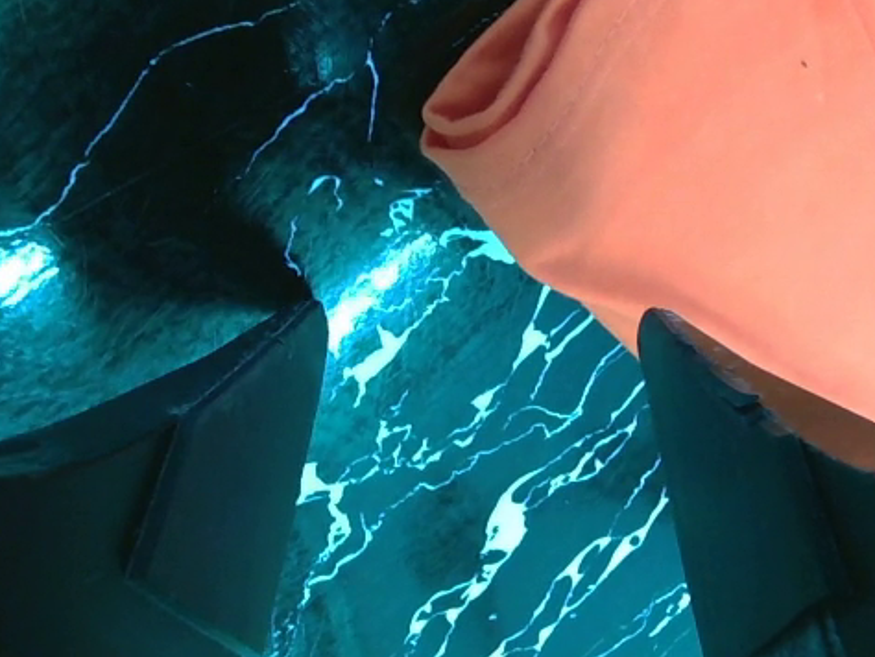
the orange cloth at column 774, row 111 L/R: Right
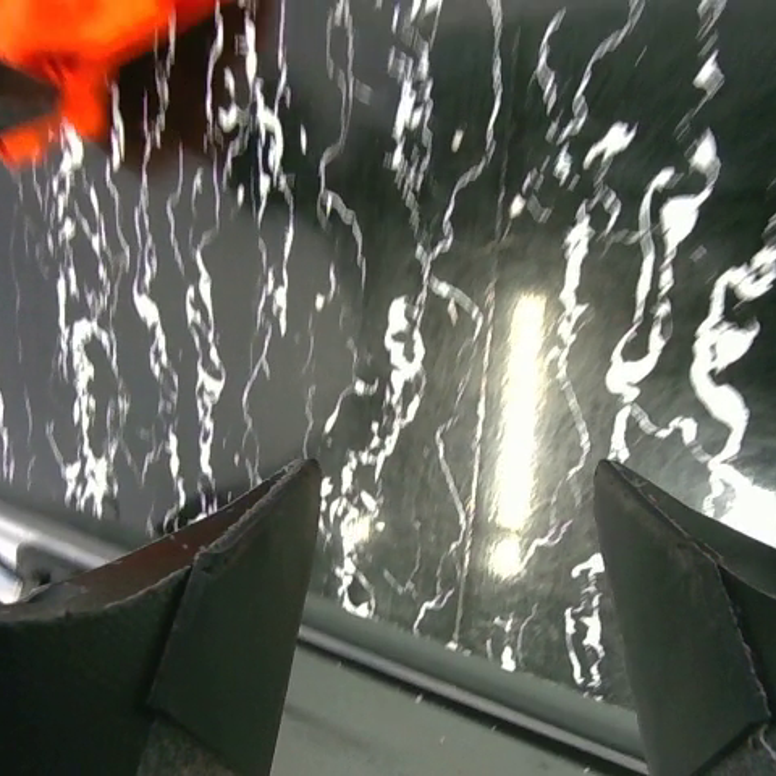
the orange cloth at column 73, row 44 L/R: Left
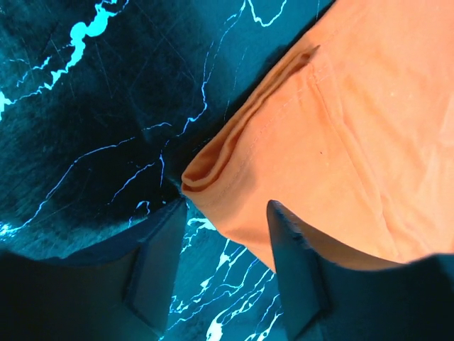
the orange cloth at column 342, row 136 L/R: Right
